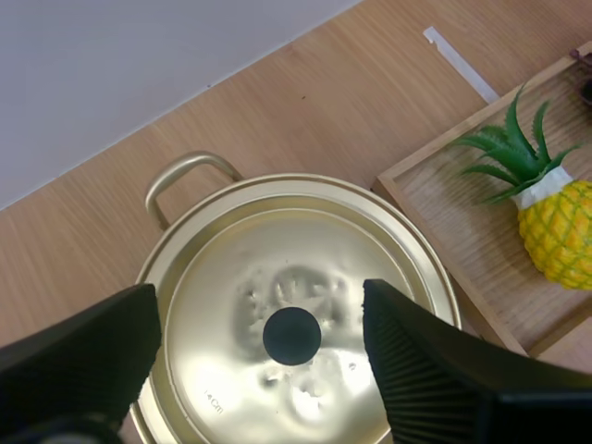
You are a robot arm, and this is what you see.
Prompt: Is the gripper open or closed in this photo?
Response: The gripper is open.

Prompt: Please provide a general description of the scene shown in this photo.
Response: A golden metal pot with a lid and a black knob rests on a wooden surface beneath two dark gripper fingers. To the right is a wooden tray holding a yellow pineapple-like object with green leaves, and a plain pale surface is visible at the upper left.

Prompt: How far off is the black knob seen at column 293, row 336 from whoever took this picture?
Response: ~15.6 cm

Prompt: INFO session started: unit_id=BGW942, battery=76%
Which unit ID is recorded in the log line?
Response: The recorded unit ID is BGW942.

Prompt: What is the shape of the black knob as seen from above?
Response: The black knob is round.

